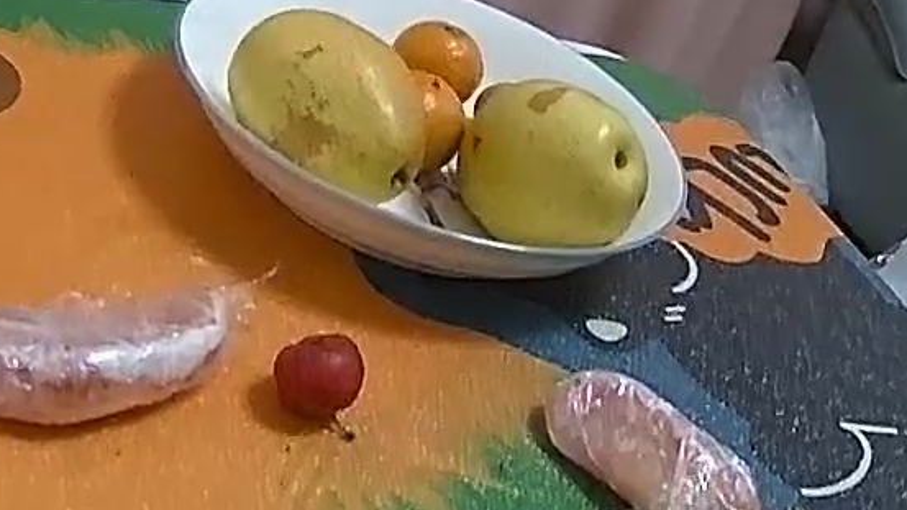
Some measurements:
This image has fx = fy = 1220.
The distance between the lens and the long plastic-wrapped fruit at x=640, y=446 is 352 mm.
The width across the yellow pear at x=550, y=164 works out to 67 mm.
